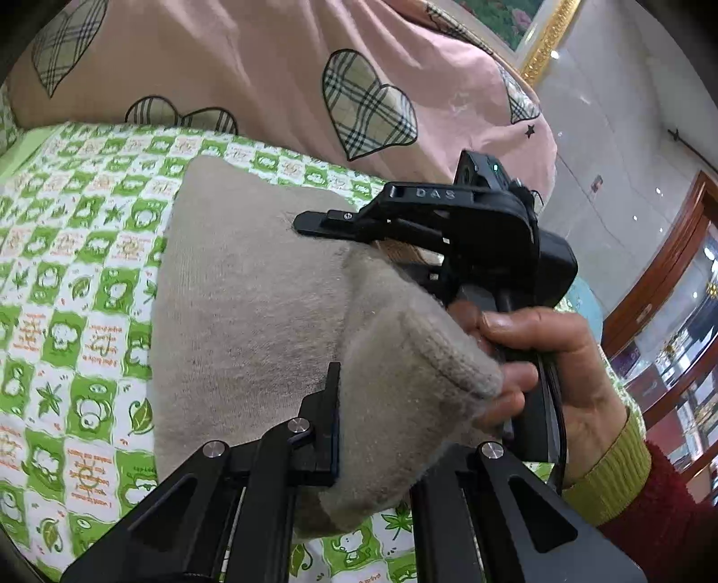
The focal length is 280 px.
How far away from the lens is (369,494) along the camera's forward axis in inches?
2.50

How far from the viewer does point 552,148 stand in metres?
0.577

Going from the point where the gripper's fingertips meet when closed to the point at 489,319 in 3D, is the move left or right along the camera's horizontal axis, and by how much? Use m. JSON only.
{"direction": "right", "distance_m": 0.068}

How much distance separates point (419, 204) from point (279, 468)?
0.419 ft

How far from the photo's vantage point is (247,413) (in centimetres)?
13.2

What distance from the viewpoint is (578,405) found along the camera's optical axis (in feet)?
0.356

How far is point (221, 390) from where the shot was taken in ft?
0.438

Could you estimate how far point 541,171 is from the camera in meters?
0.606

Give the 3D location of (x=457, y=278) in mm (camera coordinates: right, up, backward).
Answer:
(62, 13, -158)

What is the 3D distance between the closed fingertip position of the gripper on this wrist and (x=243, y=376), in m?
0.061

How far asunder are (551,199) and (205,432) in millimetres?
1415

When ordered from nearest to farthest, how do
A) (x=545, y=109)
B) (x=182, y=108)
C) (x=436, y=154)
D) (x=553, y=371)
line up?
(x=553, y=371), (x=182, y=108), (x=436, y=154), (x=545, y=109)

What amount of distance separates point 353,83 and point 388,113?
8.2 centimetres

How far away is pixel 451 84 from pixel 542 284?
1.662ft

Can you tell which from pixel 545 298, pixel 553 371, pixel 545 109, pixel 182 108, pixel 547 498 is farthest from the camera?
pixel 545 109

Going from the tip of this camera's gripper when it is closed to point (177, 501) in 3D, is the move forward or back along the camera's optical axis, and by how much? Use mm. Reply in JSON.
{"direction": "back", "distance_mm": 82}

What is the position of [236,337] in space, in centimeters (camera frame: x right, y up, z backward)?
(-6.7, -2.2, -14.9)

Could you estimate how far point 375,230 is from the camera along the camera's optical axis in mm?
166

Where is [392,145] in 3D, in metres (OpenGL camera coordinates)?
(0.072, 0.286, -0.451)

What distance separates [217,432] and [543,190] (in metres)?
0.922

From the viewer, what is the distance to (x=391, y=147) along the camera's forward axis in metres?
0.453

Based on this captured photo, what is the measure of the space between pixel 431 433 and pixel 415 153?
20.30 inches

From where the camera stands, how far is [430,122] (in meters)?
0.446

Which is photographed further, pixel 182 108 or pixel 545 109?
pixel 545 109

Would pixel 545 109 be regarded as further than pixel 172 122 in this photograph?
Yes

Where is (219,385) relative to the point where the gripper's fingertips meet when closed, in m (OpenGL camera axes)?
(-0.073, -0.012, -0.004)

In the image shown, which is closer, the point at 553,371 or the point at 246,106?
the point at 553,371
